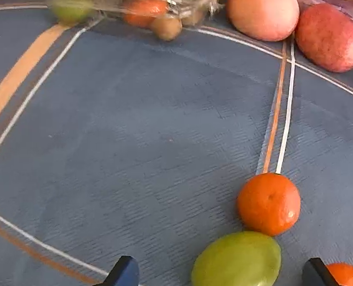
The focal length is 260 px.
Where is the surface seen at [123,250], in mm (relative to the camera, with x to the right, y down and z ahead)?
(-31, 58, 132)

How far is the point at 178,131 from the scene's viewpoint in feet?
0.566

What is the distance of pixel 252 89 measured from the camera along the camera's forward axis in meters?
0.199

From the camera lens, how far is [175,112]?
0.592ft

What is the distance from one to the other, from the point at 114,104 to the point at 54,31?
128 mm

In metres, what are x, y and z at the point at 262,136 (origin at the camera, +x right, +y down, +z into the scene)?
(0.061, -0.006, 0.177)

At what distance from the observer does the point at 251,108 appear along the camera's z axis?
0.618 ft

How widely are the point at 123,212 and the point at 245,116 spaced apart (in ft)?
0.357

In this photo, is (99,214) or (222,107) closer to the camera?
(99,214)

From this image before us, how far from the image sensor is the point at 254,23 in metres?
0.222

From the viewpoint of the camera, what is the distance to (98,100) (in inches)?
7.18

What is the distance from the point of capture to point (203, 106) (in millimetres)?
185

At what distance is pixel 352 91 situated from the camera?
22.2cm

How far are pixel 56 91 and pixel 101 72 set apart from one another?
38mm

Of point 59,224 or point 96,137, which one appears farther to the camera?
point 96,137

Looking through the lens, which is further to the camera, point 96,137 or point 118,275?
point 96,137

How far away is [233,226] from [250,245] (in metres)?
0.033
